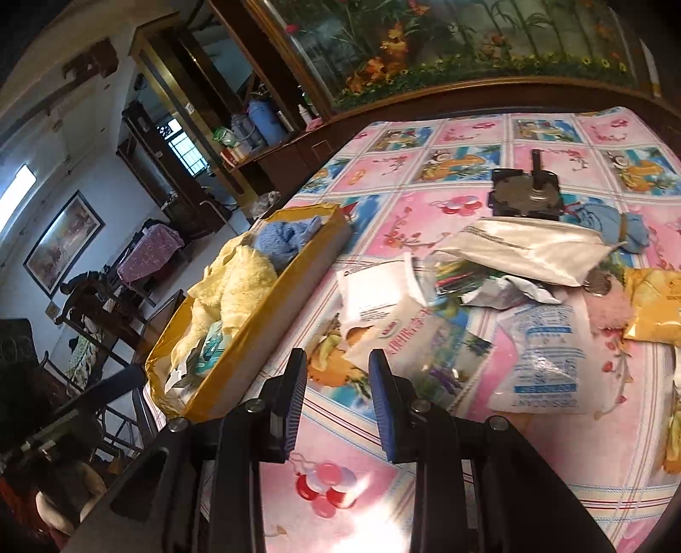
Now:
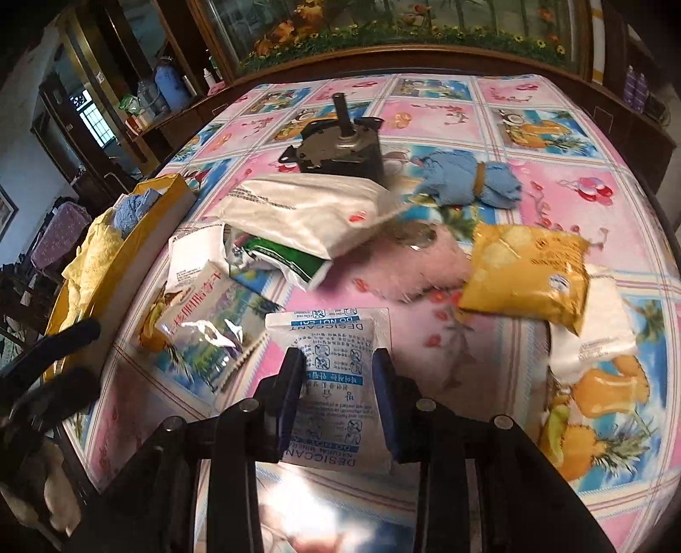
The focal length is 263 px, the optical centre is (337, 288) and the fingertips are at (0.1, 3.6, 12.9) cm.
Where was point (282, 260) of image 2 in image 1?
[507, 296]
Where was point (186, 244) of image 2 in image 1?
[365, 278]
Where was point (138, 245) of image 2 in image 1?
[302, 272]
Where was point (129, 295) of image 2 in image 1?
[283, 323]
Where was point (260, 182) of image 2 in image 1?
[492, 222]
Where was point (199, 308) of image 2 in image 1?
[412, 344]
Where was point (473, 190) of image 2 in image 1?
[619, 239]
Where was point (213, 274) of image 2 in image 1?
[420, 310]
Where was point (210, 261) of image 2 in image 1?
[410, 297]
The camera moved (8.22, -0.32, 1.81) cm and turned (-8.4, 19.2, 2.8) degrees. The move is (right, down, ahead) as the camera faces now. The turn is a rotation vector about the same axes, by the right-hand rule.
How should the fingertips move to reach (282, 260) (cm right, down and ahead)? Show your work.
Same point in image 1: (507, 296)
Lens distortion: too large to triangulate
Depth by eye ≈ 14.3 cm
Right of the camera = (x - centre x) × depth / focal length = (282 - 337) × 14.3 / 263 = -3.0 cm
Down from the camera = (y - centre y) × depth / focal length = (260 - 288) × 14.3 / 263 = -1.5 cm
From the fingertips = (right, down, depth) - fingertips = (-3.0, -1.5, 14.3) - (0.1, 3.6, 12.9) = (-3.1, -5.1, 1.4) cm
Would closing now pinch that exact spot? no
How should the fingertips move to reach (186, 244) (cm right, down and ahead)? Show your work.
Same point in image 1: (365, 278)
Lens distortion: too large to triangulate
Depth by eye ≈ 20.7 cm
Right of the camera ≈ -13.6 cm
Down from the camera ≈ -4.0 cm
From the fingertips = (right, down, depth) - fingertips = (-13.6, -4.0, 20.7) - (0.1, 3.6, 12.9) = (-13.7, -7.6, 7.8) cm
Would closing now pinch that exact spot? no
